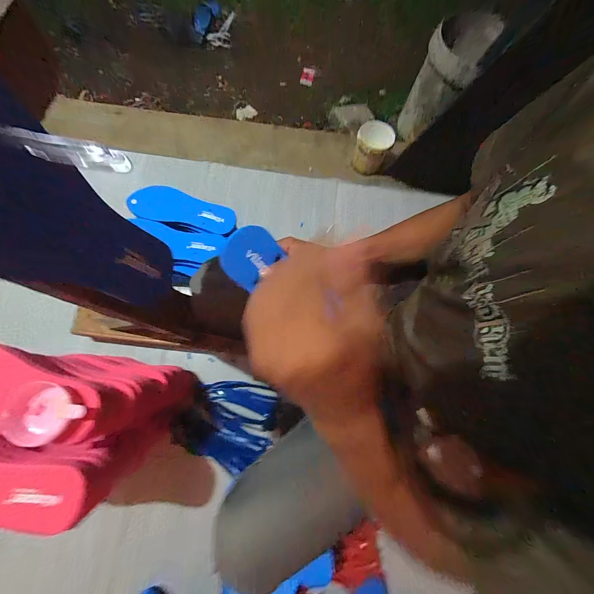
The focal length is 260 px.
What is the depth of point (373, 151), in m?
0.86
